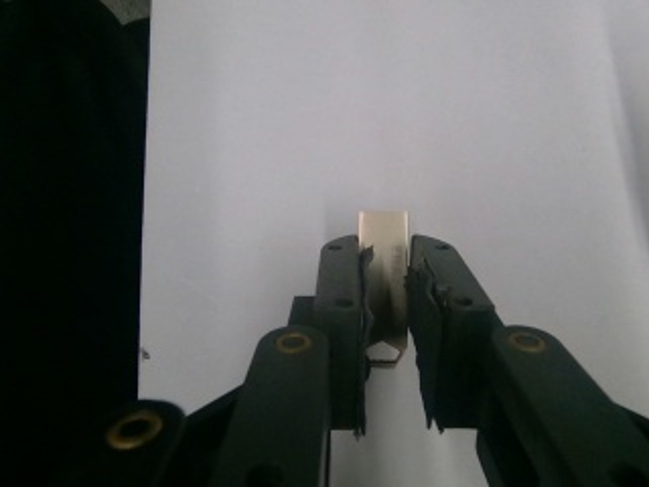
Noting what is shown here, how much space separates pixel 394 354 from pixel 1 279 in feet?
0.371

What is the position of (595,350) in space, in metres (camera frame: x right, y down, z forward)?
(0.076, 0.030, 0.119)

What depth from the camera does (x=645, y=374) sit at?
0.384ft

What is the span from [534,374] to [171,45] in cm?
14.0

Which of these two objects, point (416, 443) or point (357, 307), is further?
point (416, 443)

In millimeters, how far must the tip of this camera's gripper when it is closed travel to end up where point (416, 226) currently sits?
23

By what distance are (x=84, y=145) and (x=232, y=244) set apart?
0.229 feet

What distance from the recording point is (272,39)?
14.2 cm

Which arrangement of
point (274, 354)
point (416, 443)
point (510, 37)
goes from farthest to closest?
point (510, 37) → point (416, 443) → point (274, 354)

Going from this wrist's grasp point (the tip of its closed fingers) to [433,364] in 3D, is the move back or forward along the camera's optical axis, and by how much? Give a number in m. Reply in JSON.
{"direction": "back", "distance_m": 0.034}

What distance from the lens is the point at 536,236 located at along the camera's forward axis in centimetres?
12.6

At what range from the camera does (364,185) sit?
0.130 meters

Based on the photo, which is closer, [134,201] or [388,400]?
[388,400]

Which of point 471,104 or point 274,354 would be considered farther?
point 471,104

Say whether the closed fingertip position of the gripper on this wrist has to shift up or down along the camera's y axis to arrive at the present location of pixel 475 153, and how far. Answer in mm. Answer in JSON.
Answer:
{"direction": "up", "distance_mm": 34}

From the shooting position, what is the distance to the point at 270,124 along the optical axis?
0.136 meters

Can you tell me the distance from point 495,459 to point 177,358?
0.288 ft

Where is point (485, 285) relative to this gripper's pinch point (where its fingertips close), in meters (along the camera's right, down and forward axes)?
(0.031, 0.005, 0.012)

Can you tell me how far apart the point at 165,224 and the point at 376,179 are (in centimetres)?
6.3

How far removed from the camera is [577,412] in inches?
2.07

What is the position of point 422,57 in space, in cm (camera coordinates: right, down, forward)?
(3.1, -5.9, 13.8)

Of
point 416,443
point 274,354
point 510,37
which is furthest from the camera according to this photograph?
point 510,37

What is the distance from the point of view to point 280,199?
0.131 metres

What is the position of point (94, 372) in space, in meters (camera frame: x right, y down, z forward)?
(-0.069, 0.039, 0.137)

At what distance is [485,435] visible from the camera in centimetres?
7.2

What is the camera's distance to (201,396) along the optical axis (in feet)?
0.399

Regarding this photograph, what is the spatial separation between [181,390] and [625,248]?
5.23 inches
